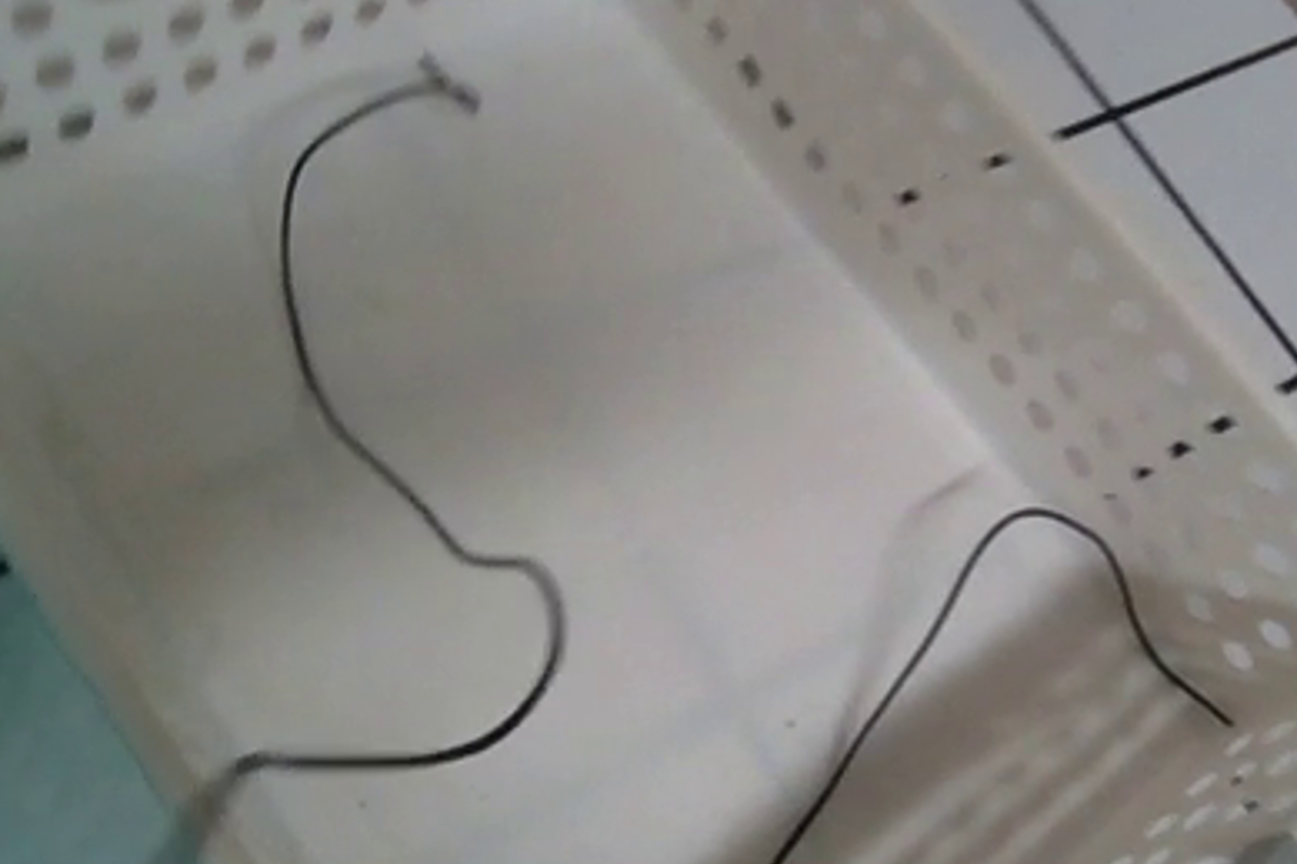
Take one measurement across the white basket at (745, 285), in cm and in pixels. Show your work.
True size ≈ 20.7 cm
Opposite edges: (138, 749), (1045, 144)
Size in the image = √((1045 − 138)² + (749 − 144)²) = 1090 px
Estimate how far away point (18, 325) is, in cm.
28.7
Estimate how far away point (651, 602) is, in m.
0.303
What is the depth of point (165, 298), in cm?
30.0
